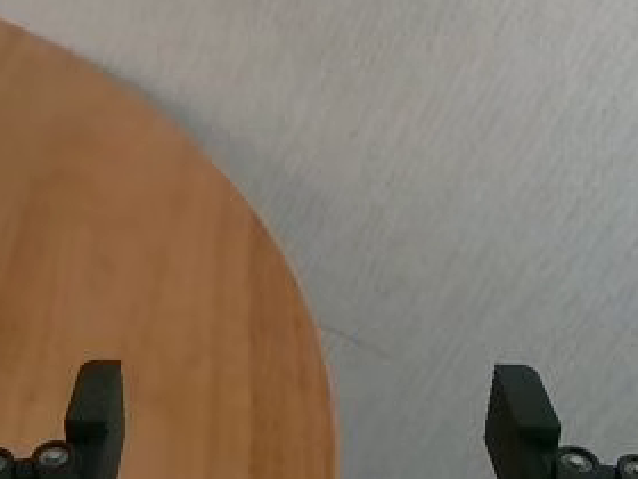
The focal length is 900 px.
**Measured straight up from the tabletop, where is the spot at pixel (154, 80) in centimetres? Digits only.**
0.0

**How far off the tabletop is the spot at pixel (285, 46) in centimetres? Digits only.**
6.0

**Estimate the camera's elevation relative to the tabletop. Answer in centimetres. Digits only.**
25.2

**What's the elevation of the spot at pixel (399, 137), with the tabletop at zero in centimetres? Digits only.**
3.4

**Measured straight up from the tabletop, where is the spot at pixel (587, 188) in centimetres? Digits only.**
5.2

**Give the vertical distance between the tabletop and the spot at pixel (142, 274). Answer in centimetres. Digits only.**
0.0

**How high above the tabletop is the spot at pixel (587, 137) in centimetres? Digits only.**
8.2

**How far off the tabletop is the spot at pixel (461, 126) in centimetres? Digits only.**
5.7

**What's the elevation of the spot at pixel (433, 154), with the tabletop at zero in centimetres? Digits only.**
3.3

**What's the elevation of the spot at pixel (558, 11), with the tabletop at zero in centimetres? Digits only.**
14.3

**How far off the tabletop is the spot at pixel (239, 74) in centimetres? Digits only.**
3.1

